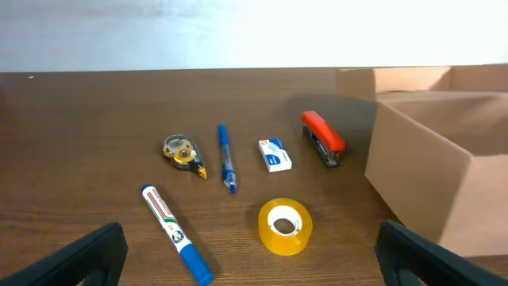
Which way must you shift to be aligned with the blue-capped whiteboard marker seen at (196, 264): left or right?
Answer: Left.
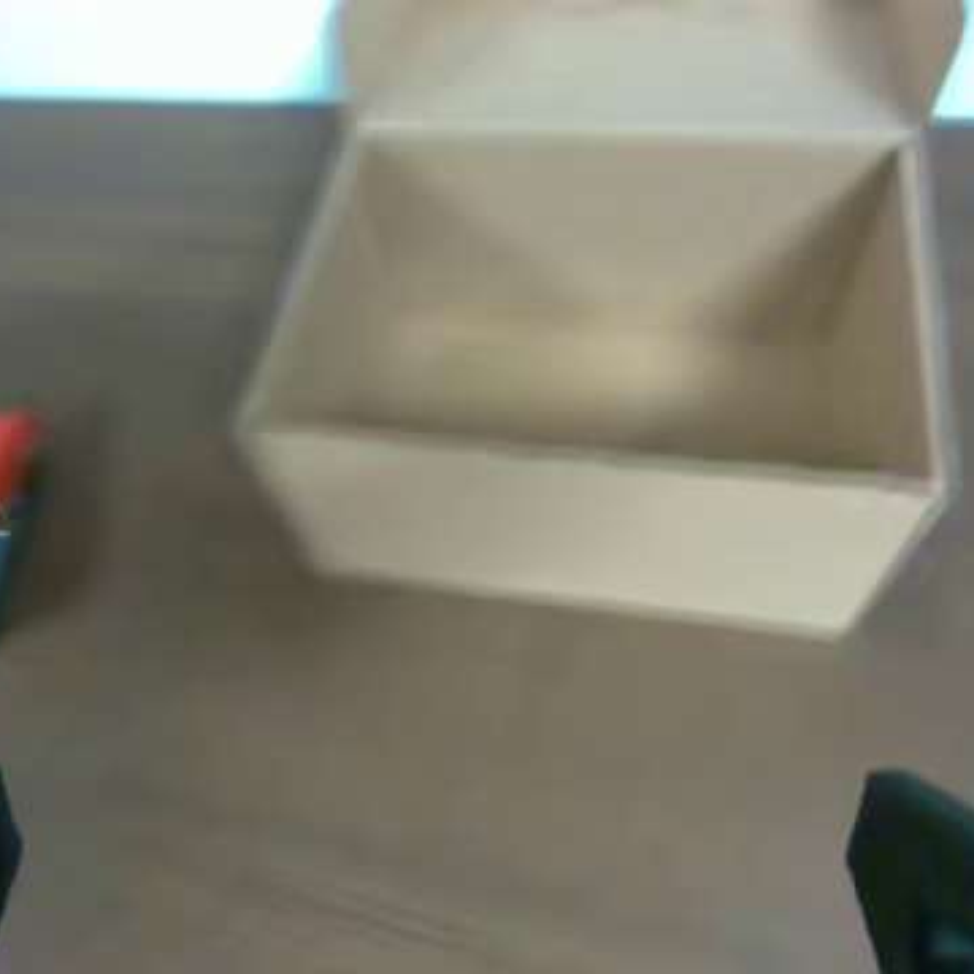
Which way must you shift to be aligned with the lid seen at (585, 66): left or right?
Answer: Right.
